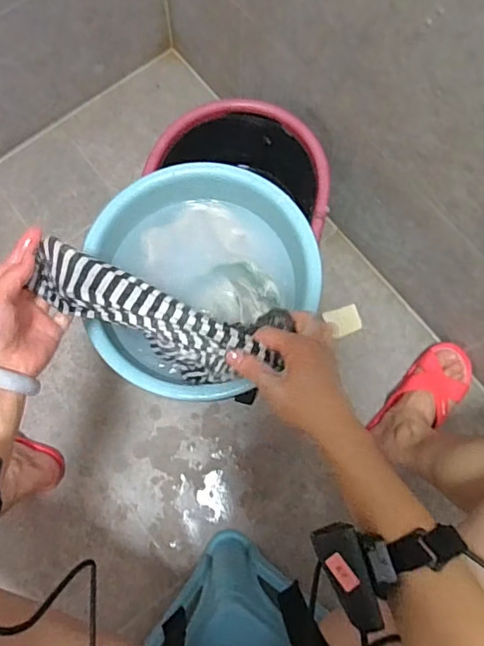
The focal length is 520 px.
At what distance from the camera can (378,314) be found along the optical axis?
963 mm

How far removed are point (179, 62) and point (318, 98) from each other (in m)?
0.463

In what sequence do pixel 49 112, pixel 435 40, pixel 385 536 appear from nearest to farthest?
1. pixel 385 536
2. pixel 435 40
3. pixel 49 112

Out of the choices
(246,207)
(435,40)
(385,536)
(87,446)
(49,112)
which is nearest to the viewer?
(385,536)

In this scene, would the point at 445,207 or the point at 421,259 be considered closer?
the point at 445,207

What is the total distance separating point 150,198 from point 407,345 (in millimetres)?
545

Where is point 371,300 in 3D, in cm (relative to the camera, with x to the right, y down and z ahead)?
(23.0, -4.2, 95.8)

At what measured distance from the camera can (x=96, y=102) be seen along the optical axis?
3.423 feet

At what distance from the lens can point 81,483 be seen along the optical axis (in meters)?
0.886

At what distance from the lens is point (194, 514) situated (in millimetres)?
883

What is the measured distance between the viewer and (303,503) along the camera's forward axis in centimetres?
90.6

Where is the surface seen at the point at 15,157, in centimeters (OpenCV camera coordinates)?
(-46.1, -33.6, 102.6)

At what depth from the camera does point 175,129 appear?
0.774m

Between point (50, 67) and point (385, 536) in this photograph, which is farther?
point (50, 67)

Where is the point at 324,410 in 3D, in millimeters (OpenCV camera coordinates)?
(69, 74, 455)

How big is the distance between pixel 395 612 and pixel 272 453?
505 mm

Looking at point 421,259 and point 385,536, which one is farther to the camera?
point 421,259

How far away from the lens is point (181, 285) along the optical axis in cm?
67.1

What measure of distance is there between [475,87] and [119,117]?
72.6cm

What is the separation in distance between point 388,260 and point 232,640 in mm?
613

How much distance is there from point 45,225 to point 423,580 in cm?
86.4

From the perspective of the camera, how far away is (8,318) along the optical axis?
1.390 ft

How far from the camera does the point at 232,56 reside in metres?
0.880
